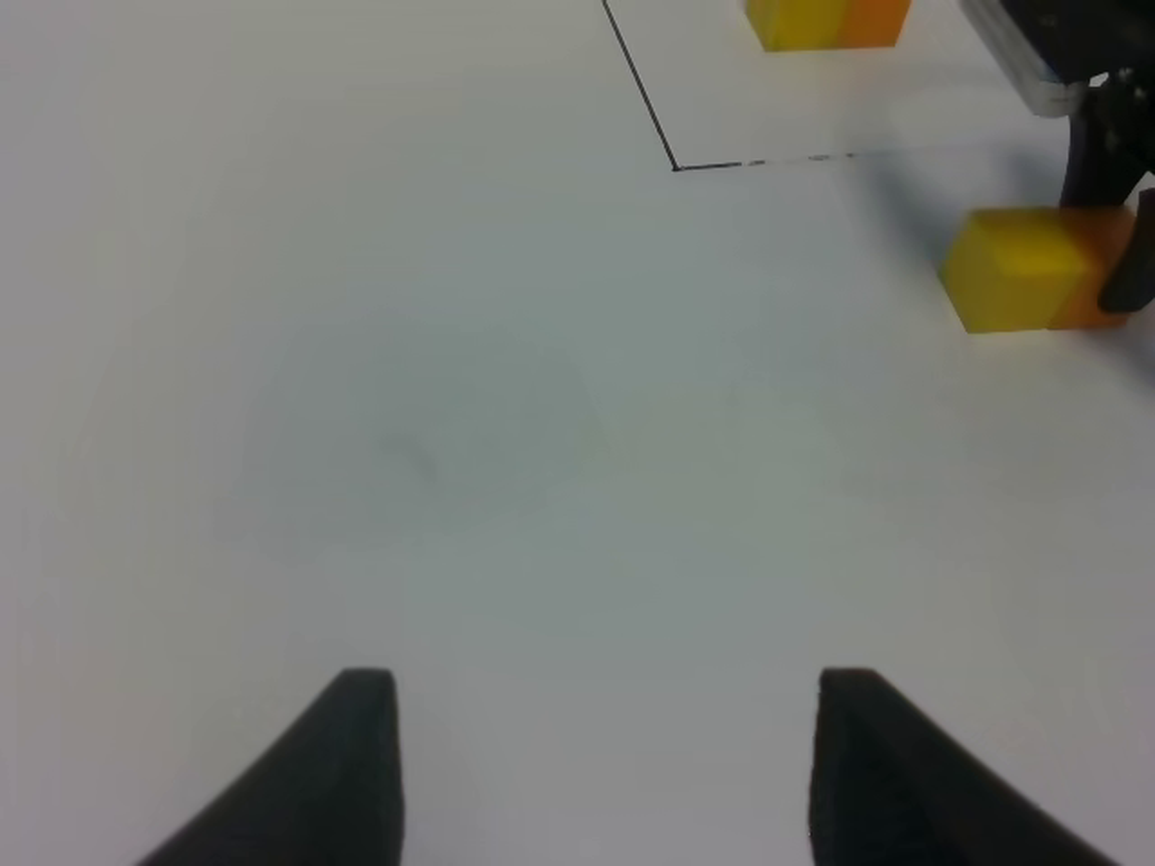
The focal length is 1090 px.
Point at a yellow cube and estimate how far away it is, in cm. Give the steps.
Pixel: (1020, 271)
Edge pixels: (1038, 207), (1039, 328)
Apparent size = sqrt((1039 - 1038)^2 + (328 - 207)^2) = 121 px
Actual size: about 5.2 cm
Depth = focal length * actual size / apparent size = 1090 * 5.2 / 121 = 46.8 cm
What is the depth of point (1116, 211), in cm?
47.0
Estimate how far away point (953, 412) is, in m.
0.457
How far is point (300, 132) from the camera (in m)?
0.542
